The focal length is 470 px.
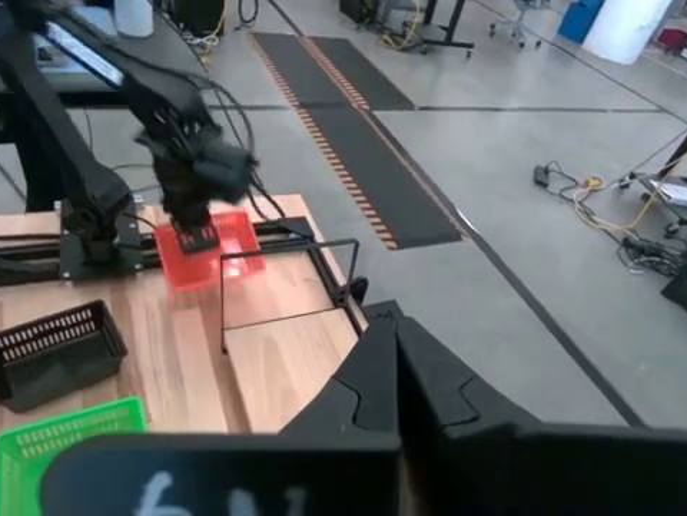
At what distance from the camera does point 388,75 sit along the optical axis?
4379 millimetres

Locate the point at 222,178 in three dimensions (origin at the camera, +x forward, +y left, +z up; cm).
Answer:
(59.1, 15.6, 10.2)

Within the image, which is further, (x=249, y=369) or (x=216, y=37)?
(x=216, y=37)

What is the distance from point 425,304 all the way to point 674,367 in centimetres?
125.6

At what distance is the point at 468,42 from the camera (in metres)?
5.470

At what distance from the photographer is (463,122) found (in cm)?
388.9

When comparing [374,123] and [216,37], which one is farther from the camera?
[216,37]

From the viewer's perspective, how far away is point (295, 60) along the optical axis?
4212 millimetres

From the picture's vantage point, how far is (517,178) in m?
3.340

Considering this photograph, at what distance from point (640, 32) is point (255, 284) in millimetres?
6660

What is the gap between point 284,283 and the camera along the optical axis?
0.848 m

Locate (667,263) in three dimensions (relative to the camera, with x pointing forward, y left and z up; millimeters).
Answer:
(2824, -1999, -31)

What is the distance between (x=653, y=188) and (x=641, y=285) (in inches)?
40.45

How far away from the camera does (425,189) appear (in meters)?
2.985

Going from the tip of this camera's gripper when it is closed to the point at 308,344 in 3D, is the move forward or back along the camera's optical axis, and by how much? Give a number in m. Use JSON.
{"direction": "forward", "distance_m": 0.591}

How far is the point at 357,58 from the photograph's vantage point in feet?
14.930

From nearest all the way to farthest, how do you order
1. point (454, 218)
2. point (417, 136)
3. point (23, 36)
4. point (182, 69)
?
point (23, 36) < point (182, 69) < point (454, 218) < point (417, 136)

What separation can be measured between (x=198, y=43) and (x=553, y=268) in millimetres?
3357

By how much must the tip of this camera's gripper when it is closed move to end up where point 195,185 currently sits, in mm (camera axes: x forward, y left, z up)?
(515, 211, 117)

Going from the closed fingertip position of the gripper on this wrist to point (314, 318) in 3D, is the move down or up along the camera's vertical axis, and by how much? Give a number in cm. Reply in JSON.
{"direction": "down", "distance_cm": 7.9}

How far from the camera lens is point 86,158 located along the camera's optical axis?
0.670 meters

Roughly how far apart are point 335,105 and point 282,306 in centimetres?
313.0

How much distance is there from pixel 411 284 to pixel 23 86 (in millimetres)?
1888

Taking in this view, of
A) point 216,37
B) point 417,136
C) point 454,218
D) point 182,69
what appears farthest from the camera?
point 216,37

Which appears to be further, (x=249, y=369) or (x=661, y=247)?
(x=661, y=247)

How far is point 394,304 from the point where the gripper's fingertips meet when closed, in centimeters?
121.4

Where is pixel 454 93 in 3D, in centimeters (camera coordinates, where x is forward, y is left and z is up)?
(432.5, -104.1, 154.1)
